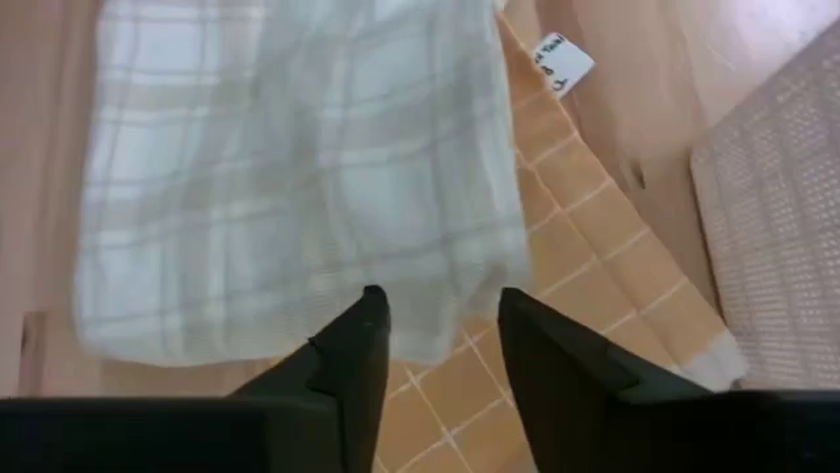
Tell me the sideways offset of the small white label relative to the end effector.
8.4cm to the right

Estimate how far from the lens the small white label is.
27.3cm

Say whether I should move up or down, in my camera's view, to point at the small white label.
Up

